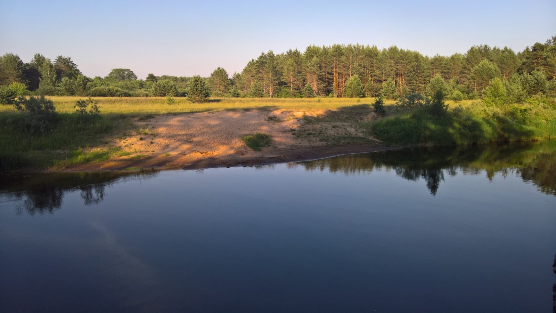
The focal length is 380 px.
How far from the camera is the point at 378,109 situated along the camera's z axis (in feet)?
103

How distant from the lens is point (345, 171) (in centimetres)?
1620

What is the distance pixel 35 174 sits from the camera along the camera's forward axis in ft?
49.7

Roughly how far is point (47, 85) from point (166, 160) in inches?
1883

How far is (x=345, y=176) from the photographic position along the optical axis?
15250mm

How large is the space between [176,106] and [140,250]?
2300cm

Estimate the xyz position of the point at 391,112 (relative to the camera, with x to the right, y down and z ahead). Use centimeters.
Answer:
(905, -355, 3027)

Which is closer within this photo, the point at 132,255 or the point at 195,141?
the point at 132,255

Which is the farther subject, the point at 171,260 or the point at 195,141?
the point at 195,141

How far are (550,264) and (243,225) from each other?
6.67m

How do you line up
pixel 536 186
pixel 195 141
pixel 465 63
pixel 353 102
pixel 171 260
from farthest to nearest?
pixel 465 63, pixel 353 102, pixel 195 141, pixel 536 186, pixel 171 260

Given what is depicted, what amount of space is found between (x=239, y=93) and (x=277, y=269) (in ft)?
210

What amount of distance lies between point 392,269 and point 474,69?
70234 millimetres

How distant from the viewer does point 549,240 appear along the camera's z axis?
29.4 feet

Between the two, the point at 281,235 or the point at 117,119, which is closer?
the point at 281,235

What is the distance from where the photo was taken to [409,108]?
95.3 feet

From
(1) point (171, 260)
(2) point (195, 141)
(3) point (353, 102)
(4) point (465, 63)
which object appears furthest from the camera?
(4) point (465, 63)

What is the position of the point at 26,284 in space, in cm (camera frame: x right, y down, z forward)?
(-448, 227, 673)

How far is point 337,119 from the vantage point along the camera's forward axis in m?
27.9

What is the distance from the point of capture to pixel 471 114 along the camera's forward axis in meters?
27.5

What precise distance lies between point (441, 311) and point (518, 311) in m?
1.27

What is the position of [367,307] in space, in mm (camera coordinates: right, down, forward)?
(1424, 2402, 6016)

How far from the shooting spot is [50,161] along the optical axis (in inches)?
635
